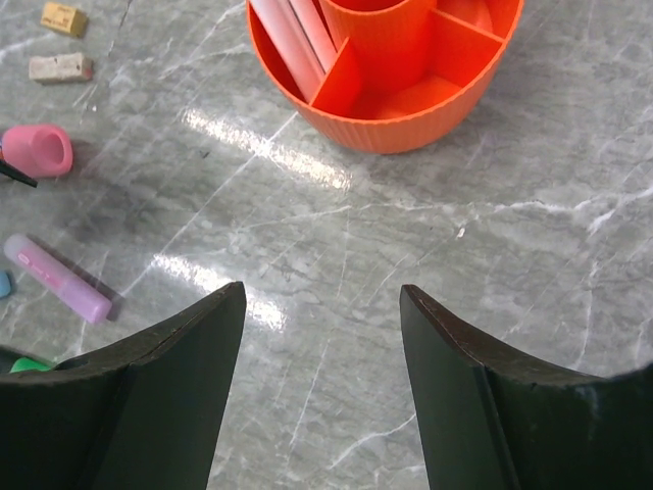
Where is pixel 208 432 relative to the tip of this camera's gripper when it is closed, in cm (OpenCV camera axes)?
(-2.9, 3.3, -4.1)

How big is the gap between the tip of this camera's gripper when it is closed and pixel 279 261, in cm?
16.9

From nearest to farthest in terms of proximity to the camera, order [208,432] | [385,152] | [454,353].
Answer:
[454,353]
[208,432]
[385,152]

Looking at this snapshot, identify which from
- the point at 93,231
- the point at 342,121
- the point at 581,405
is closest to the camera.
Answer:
the point at 581,405

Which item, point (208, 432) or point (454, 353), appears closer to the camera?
point (454, 353)

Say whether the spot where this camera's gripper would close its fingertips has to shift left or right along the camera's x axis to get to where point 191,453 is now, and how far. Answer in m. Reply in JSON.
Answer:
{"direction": "left", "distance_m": 0.029}

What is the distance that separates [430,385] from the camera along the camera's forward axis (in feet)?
0.33

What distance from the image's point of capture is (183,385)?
0.09 m

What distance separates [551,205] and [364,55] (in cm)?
16.6

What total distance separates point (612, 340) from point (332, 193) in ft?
0.72

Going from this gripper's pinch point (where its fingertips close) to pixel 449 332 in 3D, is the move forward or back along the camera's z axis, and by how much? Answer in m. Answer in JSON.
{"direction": "back", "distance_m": 0.055}

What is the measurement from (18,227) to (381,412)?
1.177 ft

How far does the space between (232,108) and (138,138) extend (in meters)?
0.09

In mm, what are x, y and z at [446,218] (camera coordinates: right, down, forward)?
(81, -18, 291)

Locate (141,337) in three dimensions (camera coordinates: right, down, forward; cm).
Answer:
(-4.5, 2.2, 9.2)

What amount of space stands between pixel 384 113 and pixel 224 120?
134mm

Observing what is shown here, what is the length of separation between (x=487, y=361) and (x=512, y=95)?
0.870 feet

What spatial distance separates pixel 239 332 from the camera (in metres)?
0.14

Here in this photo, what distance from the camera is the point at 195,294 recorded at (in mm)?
326

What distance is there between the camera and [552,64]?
0.28 m

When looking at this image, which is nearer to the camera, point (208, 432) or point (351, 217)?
point (208, 432)

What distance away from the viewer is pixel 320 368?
0.30 metres

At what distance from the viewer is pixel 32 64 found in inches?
13.89

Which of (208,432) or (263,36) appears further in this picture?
(263,36)

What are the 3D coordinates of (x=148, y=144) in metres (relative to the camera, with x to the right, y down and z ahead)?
(-0.159, -0.084, 0.340)

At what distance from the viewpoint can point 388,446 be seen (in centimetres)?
29.3

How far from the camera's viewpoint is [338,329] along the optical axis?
0.30 metres
